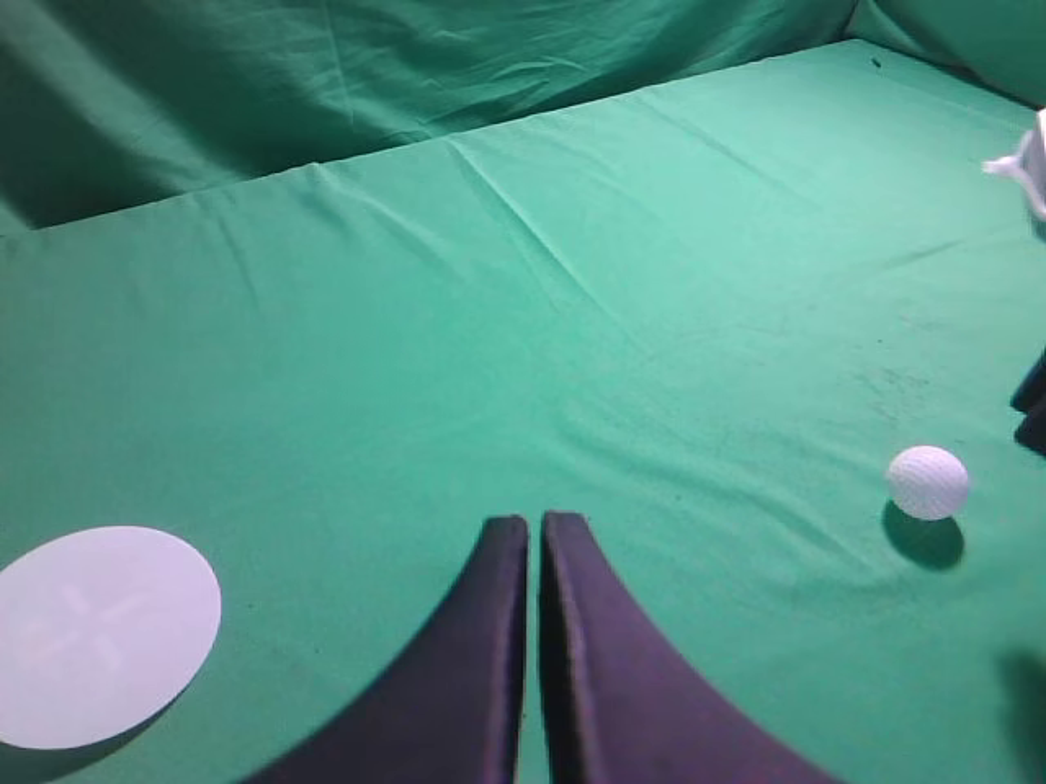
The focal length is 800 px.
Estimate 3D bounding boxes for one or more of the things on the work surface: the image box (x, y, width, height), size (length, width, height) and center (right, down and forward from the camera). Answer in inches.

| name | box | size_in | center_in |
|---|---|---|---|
| white golf ball | [886, 446, 83, 75] | [1.4, 1.1, 1.6] | [8.4, 2.1, 17.1] |

